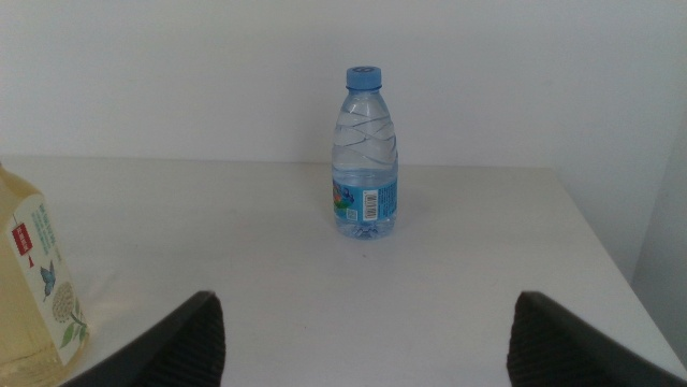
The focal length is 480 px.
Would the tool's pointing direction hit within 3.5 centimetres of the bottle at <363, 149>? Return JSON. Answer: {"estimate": false}
